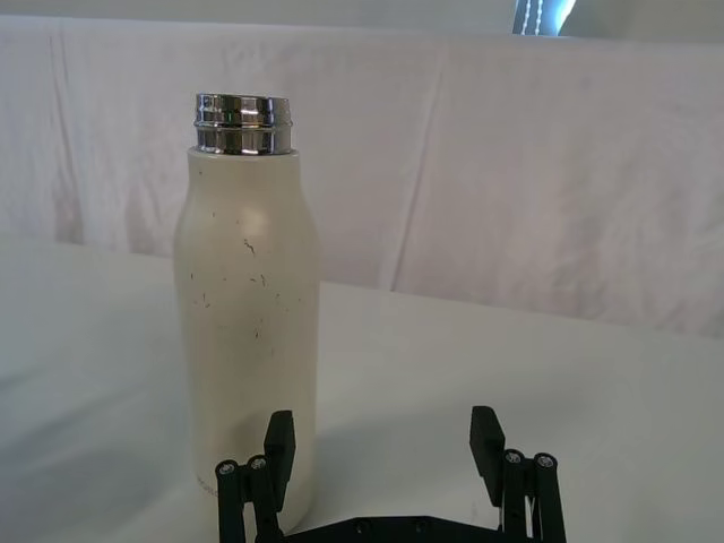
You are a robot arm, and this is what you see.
**Of the two, the spot at (141, 453) and the thermos seen at (247, 322), which is closest to the camera? Use a full sentence.**
Of the spot at (141, 453) and the thermos seen at (247, 322), the shallower in depth is the thermos seen at (247, 322).

**Of the two, the spot at (522, 481) and the spot at (194, 203), which is closest to the camera? Use a full sentence.**
Of the spot at (522, 481) and the spot at (194, 203), the shallower in depth is the spot at (522, 481).

**Of the two, the spot at (385, 177) and the spot at (553, 350), which is closest to the camera? Use a full sentence.**
Of the spot at (385, 177) and the spot at (553, 350), the shallower in depth is the spot at (553, 350).

